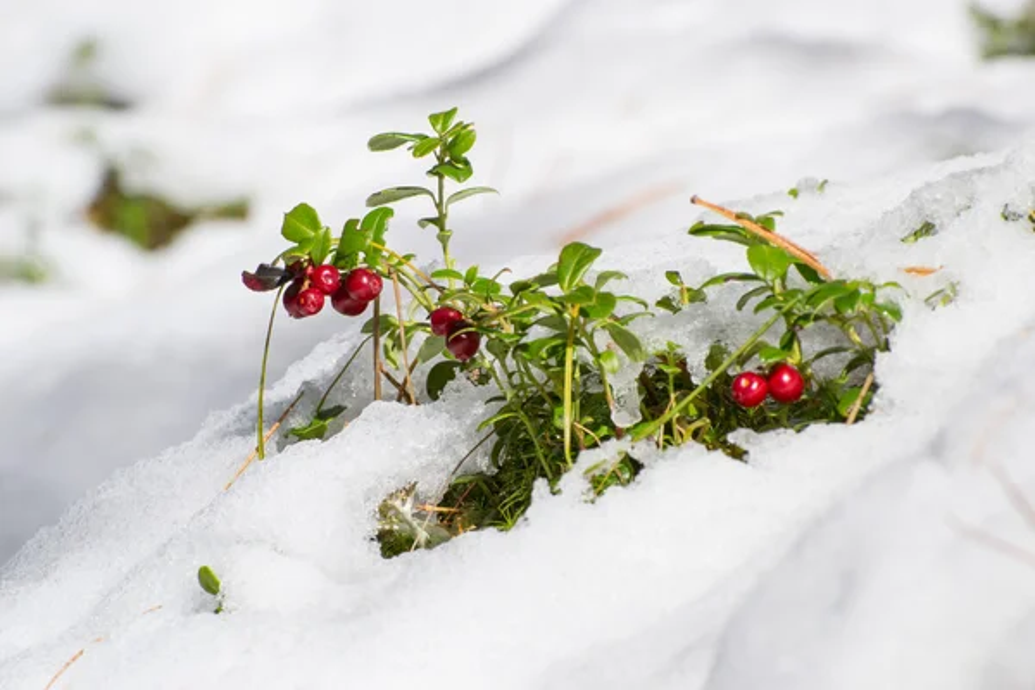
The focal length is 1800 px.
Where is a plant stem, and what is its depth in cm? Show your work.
Location: (263, 380)
Opposite edges: (259, 457), (282, 285)
Size in the image = sqrt((282 - 259)**2 + (457 - 285)**2) = 174 px
Real size ~ 4.2 cm
Distance from the camera = focal length * real size / size in the image = 1800 * 4.2 / 174 = 43.4 cm
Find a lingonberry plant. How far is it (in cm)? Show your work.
Location: (568, 347)
Opposite edges: (268, 326), (868, 368)
Size in the image = sqrt((868 - 268)**2 + (368 - 326)**2) = 601 px
Real size ~ 13.6 cm
Distance from the camera = focal length * real size / size in the image = 1800 * 13.6 / 601 = 40.7 cm
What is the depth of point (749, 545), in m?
0.352
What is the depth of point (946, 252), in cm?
39.4
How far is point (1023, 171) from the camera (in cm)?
41.4
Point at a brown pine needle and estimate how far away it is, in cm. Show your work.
Location: (768, 237)
Opposite edges: (694, 195), (830, 275)
Size in the image = sqrt((830 - 694)**2 + (275 - 195)**2) = 158 px
Real size ~ 3.5 cm
Distance from the camera = focal length * real size / size in the image = 1800 * 3.5 / 158 = 39.9 cm
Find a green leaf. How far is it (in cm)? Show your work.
Location: (725, 233)
Opposite edges: (690, 228), (761, 240)
Size in the image = sqrt((761 - 690)**2 + (240 - 228)**2) = 72 px
Real size ~ 1.6 cm
Distance from the camera = focal length * real size / size in the image = 1800 * 1.6 / 72 = 40.0 cm
